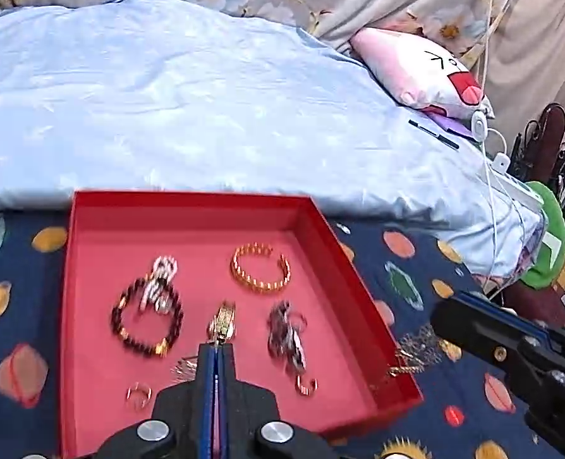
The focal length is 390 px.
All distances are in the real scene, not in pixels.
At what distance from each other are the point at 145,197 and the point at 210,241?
0.261 feet

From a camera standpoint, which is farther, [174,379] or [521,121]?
[521,121]

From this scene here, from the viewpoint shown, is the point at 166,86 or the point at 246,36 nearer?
the point at 166,86

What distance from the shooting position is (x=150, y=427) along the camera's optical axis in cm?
7.3

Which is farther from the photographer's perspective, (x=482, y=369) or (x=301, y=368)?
(x=482, y=369)

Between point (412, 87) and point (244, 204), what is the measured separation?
0.77m

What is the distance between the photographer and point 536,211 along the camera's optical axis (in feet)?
2.48

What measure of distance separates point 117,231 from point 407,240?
14.29 inches

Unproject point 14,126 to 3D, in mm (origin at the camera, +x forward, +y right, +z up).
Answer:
(375, -316, 131)

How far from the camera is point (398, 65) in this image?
0.98 meters

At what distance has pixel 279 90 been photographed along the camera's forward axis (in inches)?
28.43

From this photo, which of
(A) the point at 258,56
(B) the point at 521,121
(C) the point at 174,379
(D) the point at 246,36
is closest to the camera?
(C) the point at 174,379

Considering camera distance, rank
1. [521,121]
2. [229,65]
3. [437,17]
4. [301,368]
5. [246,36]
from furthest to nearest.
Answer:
1. [521,121]
2. [437,17]
3. [246,36]
4. [229,65]
5. [301,368]

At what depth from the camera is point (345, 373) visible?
12.26 inches

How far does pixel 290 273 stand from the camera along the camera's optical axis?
0.37 metres

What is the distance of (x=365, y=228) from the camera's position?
49.4cm

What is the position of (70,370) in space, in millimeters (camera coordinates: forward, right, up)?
(220, -140, -94)

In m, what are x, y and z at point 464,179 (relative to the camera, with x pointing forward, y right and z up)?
(0.704, 0.361, 0.100)

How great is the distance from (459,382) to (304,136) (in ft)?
1.32

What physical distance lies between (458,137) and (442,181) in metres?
0.42

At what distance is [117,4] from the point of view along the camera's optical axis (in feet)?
2.83

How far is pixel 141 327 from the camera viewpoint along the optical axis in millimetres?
283

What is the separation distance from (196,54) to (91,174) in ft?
1.68
